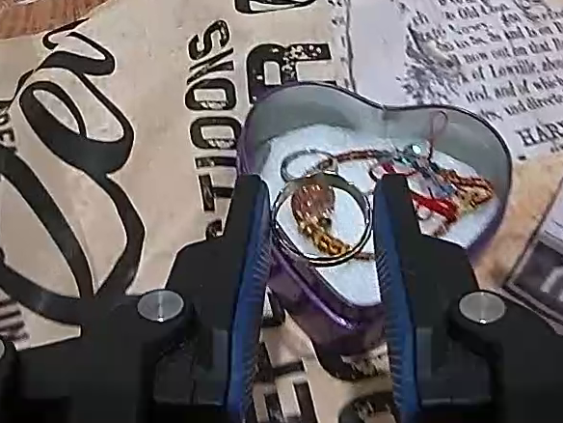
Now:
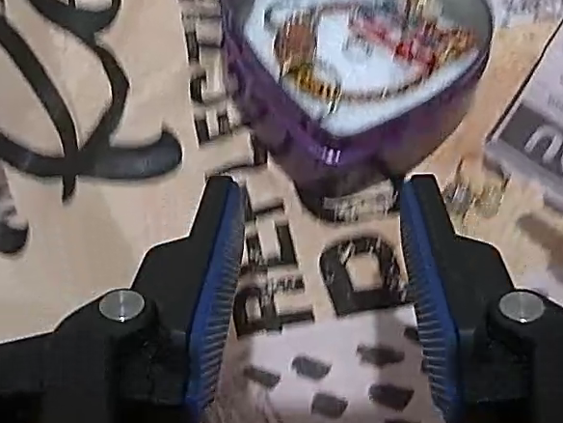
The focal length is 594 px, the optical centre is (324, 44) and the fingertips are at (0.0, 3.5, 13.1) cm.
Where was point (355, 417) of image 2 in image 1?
out of view
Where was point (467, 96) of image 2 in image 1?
[486, 246]
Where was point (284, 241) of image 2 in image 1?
[304, 401]
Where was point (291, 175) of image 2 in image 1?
[309, 333]
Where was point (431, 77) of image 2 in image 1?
[450, 231]
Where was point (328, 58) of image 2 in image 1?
[345, 214]
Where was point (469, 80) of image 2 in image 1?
[488, 232]
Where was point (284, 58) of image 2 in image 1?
[301, 216]
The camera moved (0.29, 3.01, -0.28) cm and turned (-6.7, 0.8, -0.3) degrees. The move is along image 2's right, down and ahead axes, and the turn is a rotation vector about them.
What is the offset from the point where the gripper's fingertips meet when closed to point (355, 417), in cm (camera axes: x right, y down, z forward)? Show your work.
In image 1: out of view, so can't triangulate
Depth by eye ≈ 13.4 cm
Right of the camera ≈ 0.8 cm
Down from the camera ≈ 9.8 cm
Offset = (right, down, depth) - fingertips = (0.8, 9.8, 13.4) - (0.0, 3.5, 13.1) = (0.8, 6.3, 0.3) cm
Would closing now pinch that exact spot? no
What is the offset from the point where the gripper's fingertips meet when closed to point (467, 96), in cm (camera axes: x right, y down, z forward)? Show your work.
In image 1: (486, 246)
Lens distortion: too large to triangulate
Depth by eye ≈ 20.8 cm
Right of the camera = (x - centre x) × depth / focal length = (467 - 324) × 20.8 / 594 = 5.0 cm
Down from the camera = (y - centre y) × depth / focal length = (96 - 44) × 20.8 / 594 = 1.8 cm
Offset = (right, down, depth) - fingertips = (5.0, 1.8, 20.8) - (0.0, 3.5, 13.1) = (5.0, -1.7, 7.7) cm
Would closing now pinch that exact spot? no
